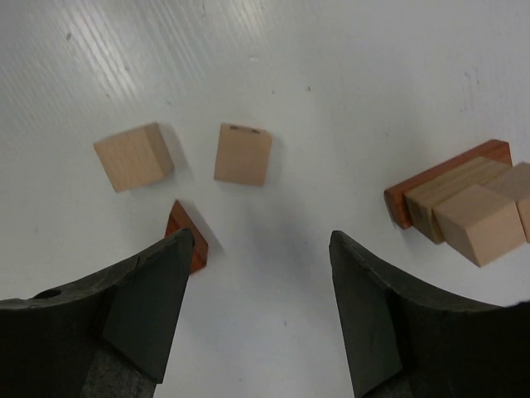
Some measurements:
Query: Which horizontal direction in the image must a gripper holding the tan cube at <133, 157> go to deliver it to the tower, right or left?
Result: right
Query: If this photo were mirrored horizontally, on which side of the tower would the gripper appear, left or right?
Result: right
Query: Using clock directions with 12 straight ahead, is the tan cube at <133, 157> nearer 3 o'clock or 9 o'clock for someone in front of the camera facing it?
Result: 3 o'clock
